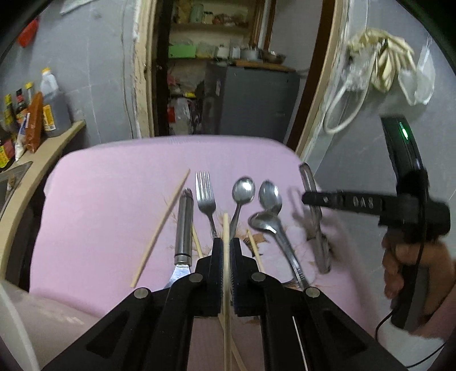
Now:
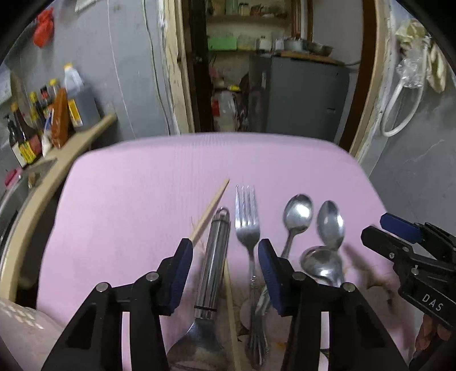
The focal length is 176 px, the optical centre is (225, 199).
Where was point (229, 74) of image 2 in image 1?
[186, 81]
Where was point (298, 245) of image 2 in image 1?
[245, 211]
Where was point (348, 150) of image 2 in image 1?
[293, 147]
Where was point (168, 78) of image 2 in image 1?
[135, 87]
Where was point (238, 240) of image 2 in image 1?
[200, 209]
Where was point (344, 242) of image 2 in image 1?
[282, 208]
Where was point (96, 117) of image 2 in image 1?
[67, 122]
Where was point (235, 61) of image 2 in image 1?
[192, 69]
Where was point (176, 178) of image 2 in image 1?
[149, 170]
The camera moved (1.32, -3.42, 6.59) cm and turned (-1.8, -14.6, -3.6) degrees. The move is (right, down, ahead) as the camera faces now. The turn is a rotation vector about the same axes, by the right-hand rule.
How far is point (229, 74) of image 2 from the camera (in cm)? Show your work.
Same point in image 1: (186, 81)
Lens distortion: too large to triangulate
Depth by eye ≈ 139.7 cm
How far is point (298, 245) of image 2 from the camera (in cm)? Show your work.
Same point in image 1: (245, 211)
Lens distortion: too large to triangulate
Depth by eye ≈ 16.5 cm
